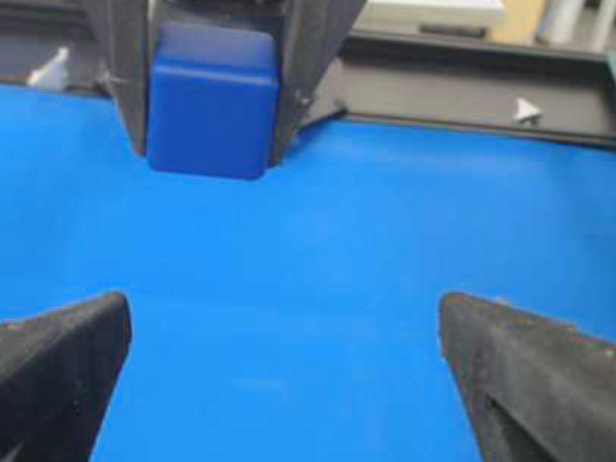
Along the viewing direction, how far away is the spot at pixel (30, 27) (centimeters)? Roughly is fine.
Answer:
Around 85 centimeters
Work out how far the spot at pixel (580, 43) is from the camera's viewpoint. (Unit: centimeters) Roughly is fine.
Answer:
Around 264 centimeters
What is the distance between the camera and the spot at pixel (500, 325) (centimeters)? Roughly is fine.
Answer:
Around 14 centimeters
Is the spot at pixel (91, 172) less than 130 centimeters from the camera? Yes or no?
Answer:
Yes
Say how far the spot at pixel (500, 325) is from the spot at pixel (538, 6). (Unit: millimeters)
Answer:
Around 2598 millimeters
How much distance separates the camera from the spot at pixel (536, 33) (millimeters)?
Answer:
Around 2684 millimeters
